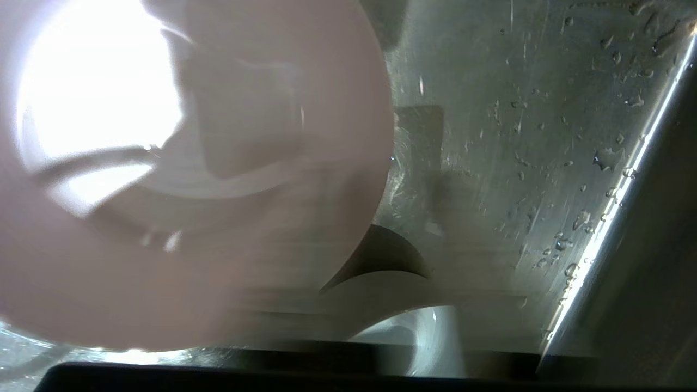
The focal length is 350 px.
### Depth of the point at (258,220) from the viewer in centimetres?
Approximately 14.3 centimeters

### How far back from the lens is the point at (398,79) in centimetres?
Approximately 14.5 centimeters

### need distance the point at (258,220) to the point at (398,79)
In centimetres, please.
Approximately 8.2 centimeters

